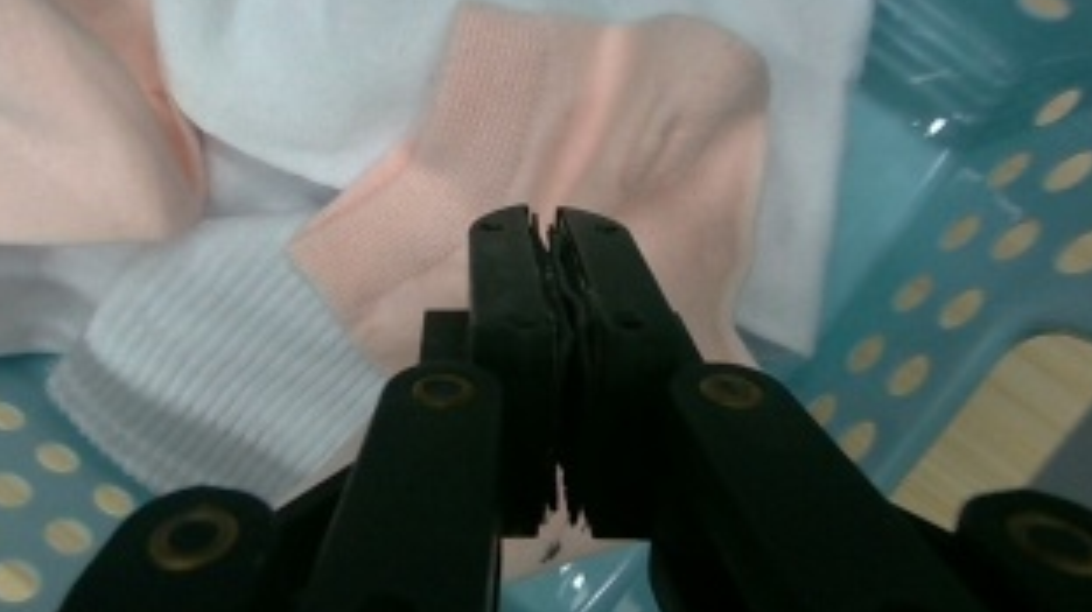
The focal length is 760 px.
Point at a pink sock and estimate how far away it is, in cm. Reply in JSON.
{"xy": [596, 117], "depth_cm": 13.2}
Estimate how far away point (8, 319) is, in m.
0.168
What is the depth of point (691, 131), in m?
0.127
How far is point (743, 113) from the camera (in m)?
0.140
